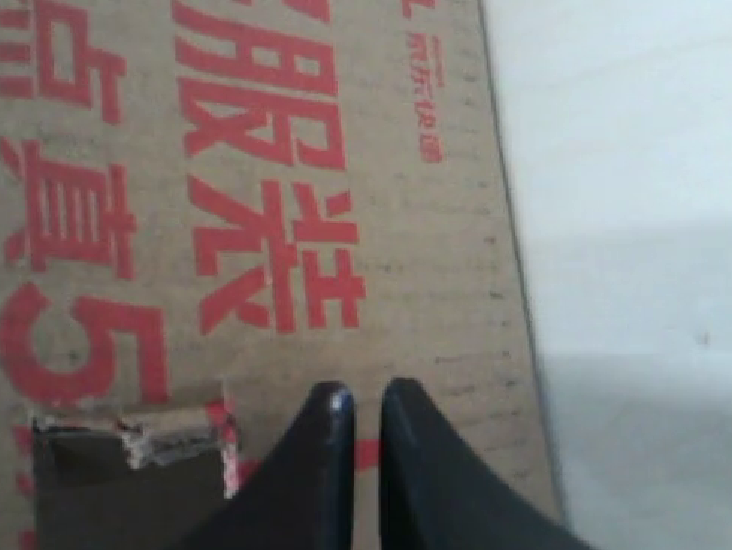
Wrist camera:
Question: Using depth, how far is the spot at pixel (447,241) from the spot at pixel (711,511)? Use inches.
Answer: About 2.8 in.

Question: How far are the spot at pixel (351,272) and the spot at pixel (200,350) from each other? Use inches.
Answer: About 1.4 in.

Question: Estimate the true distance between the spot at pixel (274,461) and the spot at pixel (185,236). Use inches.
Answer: About 1.7 in.

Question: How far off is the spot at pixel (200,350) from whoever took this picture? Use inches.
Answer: About 4.5 in.

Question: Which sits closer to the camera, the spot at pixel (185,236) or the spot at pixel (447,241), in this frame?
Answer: The spot at pixel (185,236).

